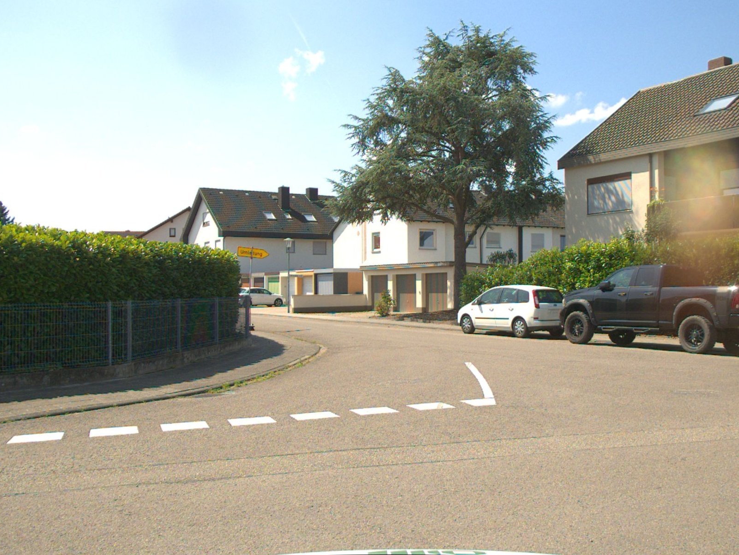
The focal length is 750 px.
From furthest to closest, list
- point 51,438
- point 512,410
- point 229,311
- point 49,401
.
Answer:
point 229,311 → point 49,401 → point 512,410 → point 51,438

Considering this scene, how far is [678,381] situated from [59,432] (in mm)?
8625

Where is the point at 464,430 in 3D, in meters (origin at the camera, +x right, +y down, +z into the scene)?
(0.98, 1.49, 7.64)

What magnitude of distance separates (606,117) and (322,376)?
88.0 ft

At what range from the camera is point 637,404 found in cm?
903

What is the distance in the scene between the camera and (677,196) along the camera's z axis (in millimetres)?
30144

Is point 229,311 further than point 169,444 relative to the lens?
Yes

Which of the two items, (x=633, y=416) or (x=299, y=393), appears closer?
(x=633, y=416)

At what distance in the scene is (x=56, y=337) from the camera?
12.4 m

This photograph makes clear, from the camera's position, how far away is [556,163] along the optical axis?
33.8m

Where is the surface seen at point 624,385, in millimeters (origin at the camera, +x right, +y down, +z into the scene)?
(3731, 1511, 10837)

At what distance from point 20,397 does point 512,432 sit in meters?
7.34

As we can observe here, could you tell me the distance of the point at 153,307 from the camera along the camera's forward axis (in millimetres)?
14634

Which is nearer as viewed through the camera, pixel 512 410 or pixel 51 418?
pixel 512 410

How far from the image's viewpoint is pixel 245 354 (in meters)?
17.4

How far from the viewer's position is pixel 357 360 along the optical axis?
1593cm

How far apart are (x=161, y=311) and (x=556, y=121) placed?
25182mm

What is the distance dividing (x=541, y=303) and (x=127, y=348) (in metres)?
13.3

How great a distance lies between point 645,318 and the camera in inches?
724

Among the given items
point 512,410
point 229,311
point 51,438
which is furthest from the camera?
point 229,311

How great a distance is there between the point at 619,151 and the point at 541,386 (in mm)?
22491

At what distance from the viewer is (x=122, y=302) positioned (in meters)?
13.7

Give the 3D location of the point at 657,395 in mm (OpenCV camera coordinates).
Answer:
(3829, 1491, 9843)
